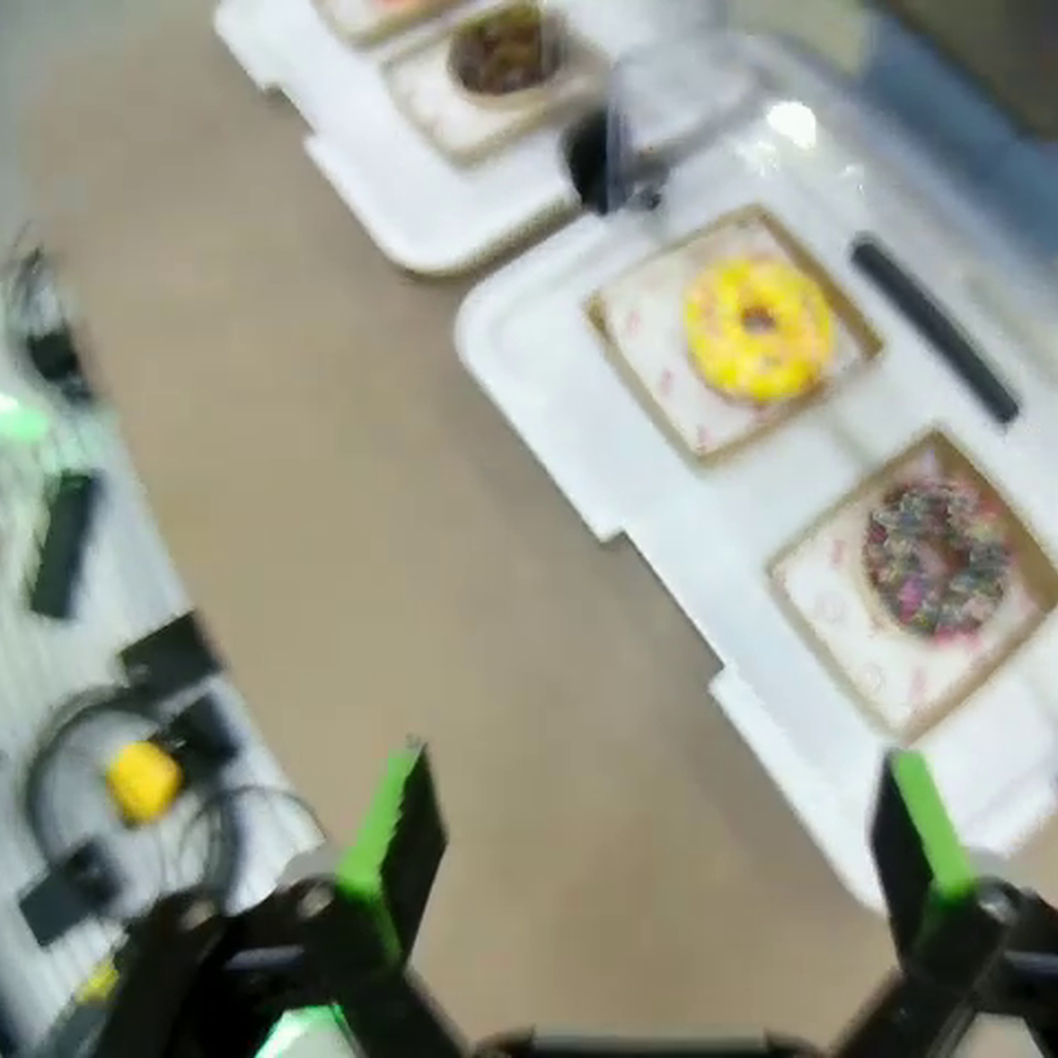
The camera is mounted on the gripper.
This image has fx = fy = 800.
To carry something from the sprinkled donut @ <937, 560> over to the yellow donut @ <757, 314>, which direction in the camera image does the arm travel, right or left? left
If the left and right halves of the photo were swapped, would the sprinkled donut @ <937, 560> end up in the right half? no
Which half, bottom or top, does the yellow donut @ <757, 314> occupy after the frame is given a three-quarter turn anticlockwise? bottom
